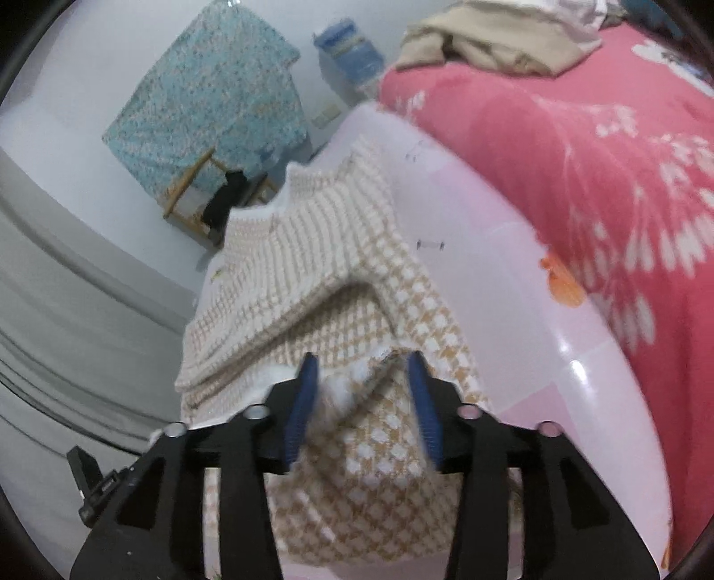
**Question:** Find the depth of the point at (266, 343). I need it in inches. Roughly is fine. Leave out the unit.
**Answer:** 11

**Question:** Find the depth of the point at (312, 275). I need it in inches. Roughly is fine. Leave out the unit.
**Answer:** 9

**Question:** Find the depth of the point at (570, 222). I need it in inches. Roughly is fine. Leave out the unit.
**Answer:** 5

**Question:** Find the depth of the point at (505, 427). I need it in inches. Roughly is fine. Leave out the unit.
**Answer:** 3

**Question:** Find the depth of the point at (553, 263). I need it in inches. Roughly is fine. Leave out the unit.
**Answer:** 5

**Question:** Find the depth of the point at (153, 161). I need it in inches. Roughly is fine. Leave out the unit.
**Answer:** 49

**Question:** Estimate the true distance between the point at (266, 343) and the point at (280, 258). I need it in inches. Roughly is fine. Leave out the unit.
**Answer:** 4

